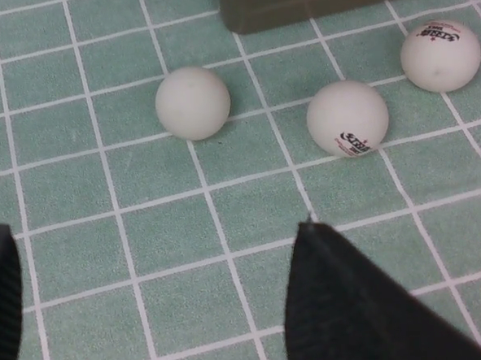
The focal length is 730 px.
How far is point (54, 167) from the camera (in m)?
0.40
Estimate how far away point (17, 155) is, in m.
0.41
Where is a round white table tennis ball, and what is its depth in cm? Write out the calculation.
Pixel: (346, 106)
Edges: (307, 118), (388, 118)
Size in pixels = 388 - 307 = 81 px
True size ≈ 4.0 cm
Depth = focal length * true size / size in pixels = 730 * 4.0 / 81 = 36.0 cm
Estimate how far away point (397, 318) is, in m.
0.09
